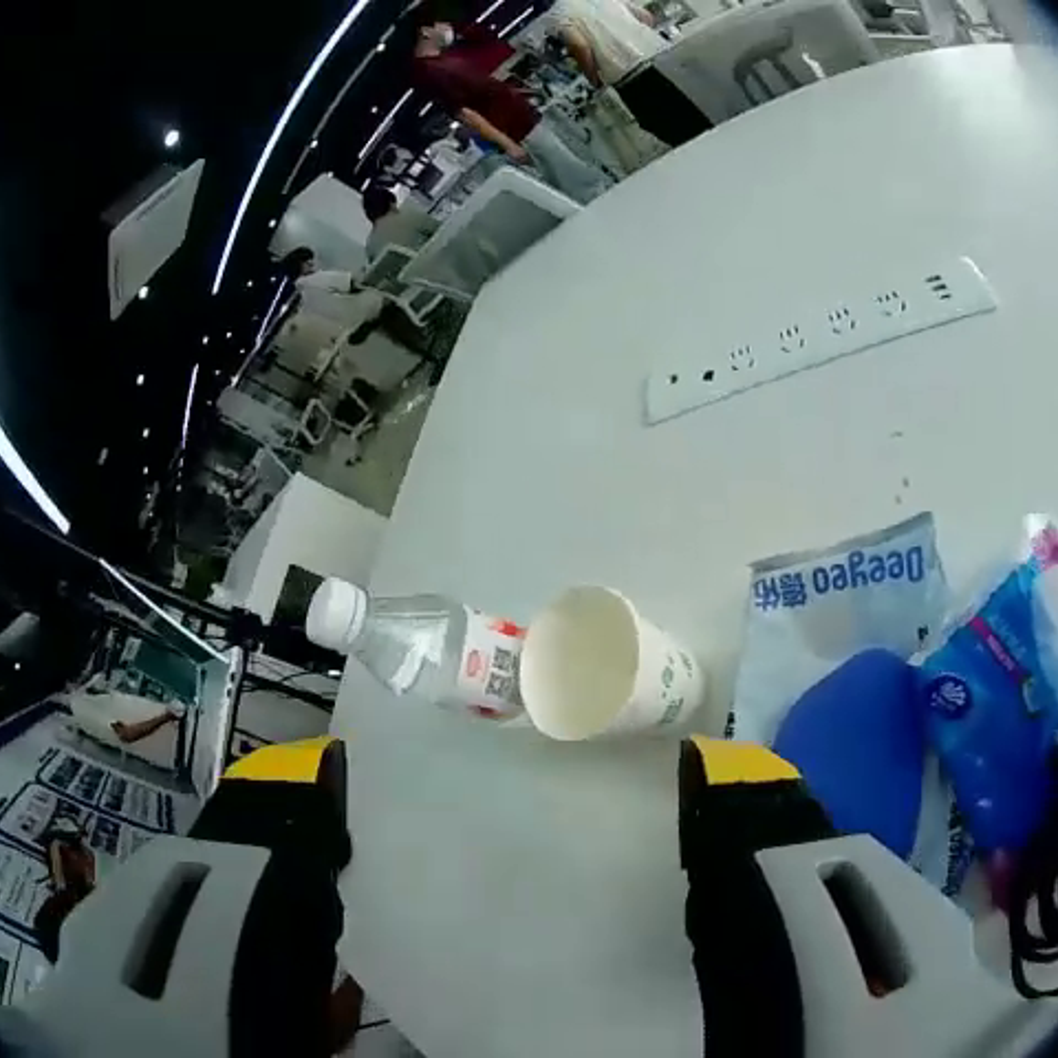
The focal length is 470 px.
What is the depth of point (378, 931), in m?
0.329
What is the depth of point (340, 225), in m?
4.041
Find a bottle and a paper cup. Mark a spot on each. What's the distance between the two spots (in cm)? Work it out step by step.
Bottle: pixel (430, 649), depth ~ 21.8 cm
Paper cup: pixel (607, 673), depth ~ 20.1 cm
Difference in the image plane ~ 8.2 cm
Depth difference = 21.8 - 20.1 = 1.7 cm
Total distance = sqrt(difference in the image plane**2 + depth difference**2) = sqrt(8.2**2 + 1.7**2) = 8.4 cm
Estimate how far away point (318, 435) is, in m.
4.520
